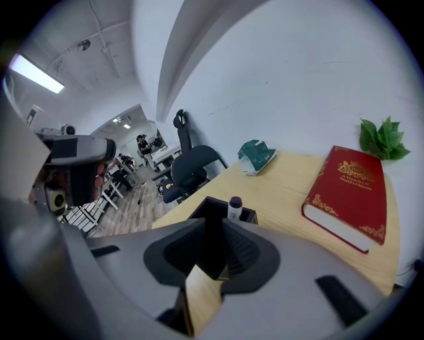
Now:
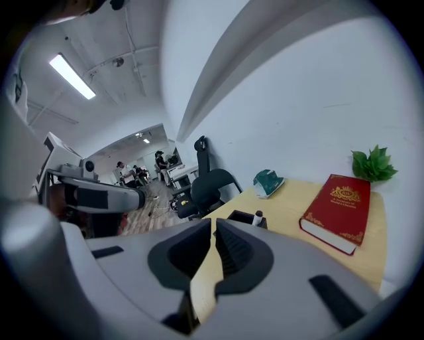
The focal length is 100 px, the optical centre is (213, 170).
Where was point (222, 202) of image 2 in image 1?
[209, 180]
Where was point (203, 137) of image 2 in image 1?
[181, 111]
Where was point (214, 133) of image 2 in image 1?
[193, 105]
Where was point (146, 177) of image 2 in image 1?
[132, 165]
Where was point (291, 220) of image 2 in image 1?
[289, 204]
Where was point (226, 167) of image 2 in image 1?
[209, 142]
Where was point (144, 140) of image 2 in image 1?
[124, 126]
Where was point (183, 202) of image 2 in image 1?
[168, 186]
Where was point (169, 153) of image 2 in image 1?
[153, 135]
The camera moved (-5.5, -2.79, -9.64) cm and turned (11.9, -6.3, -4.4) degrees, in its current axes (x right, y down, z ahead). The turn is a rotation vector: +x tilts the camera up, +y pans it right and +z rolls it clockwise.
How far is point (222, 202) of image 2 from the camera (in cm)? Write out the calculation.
Same point in image 1: (209, 180)
Lens distortion: small
With the camera's turn undone = (209, 180) rotated by (-11.9, 6.3, 4.4) degrees = (218, 202)
Shift in x = 218 - 222 = -4 px, too small to triangulate
Depth by eye ≈ 159.6 cm
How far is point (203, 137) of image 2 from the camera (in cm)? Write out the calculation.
Same point in image 1: (181, 111)
Lens distortion: too large to triangulate
Depth by eye ≈ 113.0 cm
